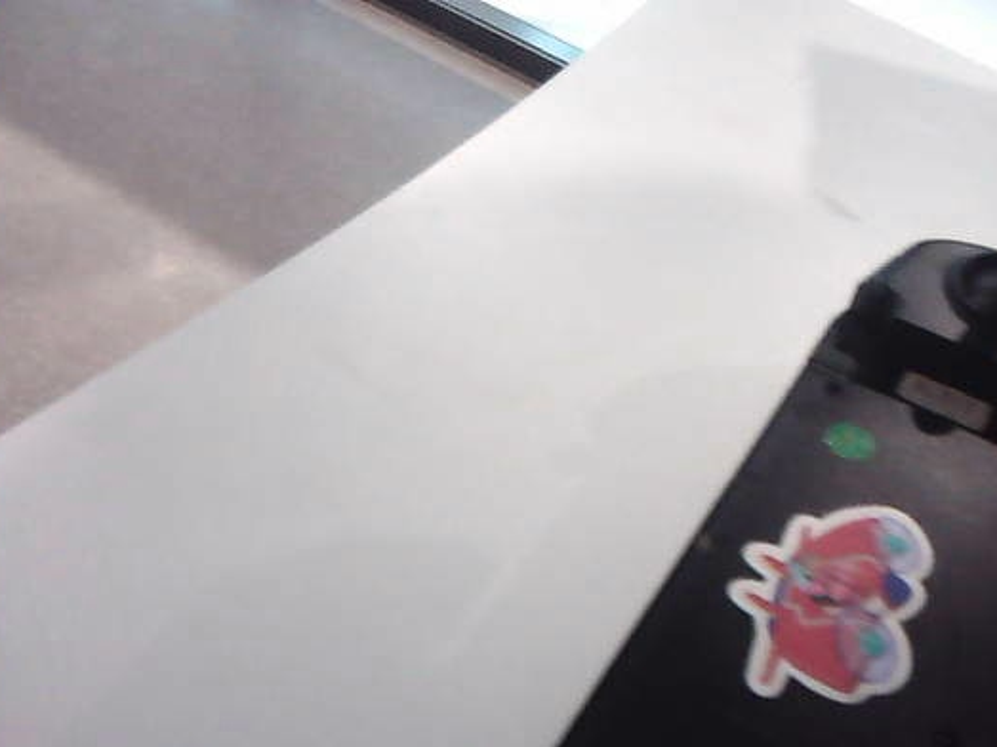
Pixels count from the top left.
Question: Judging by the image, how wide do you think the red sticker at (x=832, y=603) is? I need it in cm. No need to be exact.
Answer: 4 centimeters

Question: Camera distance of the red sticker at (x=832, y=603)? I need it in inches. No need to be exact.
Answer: 6 inches

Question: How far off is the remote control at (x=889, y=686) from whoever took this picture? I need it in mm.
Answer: 154 millimeters

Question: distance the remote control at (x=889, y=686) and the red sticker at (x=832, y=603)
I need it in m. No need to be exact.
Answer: 0.02 meters

